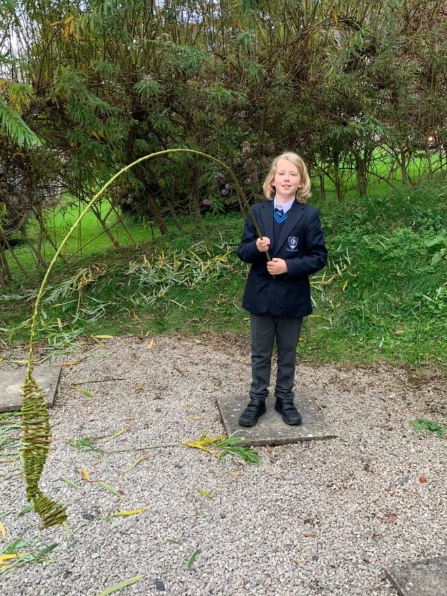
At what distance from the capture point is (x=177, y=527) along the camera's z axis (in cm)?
205

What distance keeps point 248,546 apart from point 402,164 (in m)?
4.76

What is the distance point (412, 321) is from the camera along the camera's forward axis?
3803 millimetres

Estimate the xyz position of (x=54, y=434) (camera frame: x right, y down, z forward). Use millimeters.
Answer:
(-936, 756, 2758)

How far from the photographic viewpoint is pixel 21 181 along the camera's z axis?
4543mm

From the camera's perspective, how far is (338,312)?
4.06 m

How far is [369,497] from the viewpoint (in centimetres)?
220

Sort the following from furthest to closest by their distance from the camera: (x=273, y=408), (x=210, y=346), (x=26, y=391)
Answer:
(x=210, y=346), (x=273, y=408), (x=26, y=391)

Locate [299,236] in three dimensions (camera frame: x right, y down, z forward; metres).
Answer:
(0.38, -0.31, 2.50)

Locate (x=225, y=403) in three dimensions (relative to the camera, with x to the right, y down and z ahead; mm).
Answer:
(10, 623, 2949)

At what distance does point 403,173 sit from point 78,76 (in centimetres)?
366

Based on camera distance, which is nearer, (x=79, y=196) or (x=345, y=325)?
(x=345, y=325)

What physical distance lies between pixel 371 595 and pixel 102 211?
18.6 ft

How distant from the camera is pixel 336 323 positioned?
3960 millimetres

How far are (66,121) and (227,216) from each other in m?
2.33

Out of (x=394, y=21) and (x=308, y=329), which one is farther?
(x=394, y=21)

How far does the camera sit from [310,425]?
2694 mm

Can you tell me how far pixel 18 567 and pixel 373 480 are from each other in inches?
60.2

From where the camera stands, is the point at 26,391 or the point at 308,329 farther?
the point at 308,329

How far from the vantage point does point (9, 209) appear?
184 inches

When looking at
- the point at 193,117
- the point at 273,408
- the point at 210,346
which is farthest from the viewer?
the point at 193,117

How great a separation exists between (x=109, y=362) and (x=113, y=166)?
2.02m

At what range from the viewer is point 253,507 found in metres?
2.14
